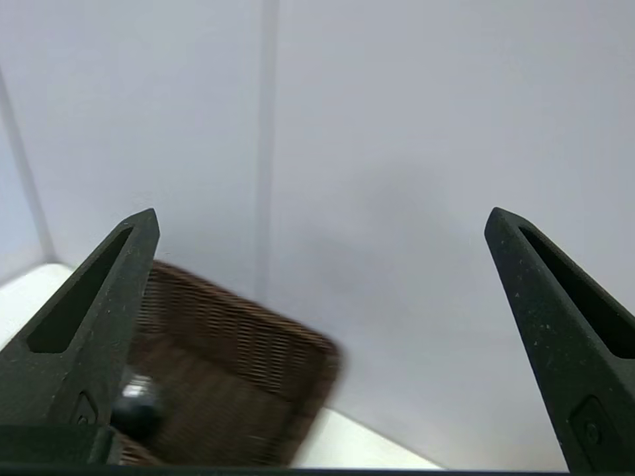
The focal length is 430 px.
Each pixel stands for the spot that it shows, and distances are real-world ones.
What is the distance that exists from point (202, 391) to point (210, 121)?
0.31m

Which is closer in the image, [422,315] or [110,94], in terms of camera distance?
[422,315]

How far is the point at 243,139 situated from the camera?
398 millimetres

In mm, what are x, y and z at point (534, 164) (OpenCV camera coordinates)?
(143, -48, 296)

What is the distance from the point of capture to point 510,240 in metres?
0.12

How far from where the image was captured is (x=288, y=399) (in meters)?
0.50

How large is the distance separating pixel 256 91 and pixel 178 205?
17.6cm

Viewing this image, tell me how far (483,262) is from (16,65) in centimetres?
57.3

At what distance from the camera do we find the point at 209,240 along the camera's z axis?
0.48m

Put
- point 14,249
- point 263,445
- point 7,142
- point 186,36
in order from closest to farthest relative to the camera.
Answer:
point 186,36, point 263,445, point 7,142, point 14,249

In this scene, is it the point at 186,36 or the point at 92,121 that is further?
the point at 92,121

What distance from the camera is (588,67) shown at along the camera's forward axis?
0.26m

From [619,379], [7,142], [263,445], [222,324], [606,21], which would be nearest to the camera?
[619,379]

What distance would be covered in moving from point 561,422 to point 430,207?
261 mm

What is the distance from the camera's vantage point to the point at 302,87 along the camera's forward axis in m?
0.35

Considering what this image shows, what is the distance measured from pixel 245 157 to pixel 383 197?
0.452ft

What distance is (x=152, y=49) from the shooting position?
15.79 inches

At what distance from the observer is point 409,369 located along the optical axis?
421mm

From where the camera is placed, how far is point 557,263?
105 millimetres

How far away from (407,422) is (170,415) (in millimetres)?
258

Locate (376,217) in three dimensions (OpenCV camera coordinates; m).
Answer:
(0.049, -0.017, 0.369)

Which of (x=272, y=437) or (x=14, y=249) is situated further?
(x=14, y=249)

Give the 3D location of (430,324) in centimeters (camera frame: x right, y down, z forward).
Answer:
(9.9, 7.7, 39.0)
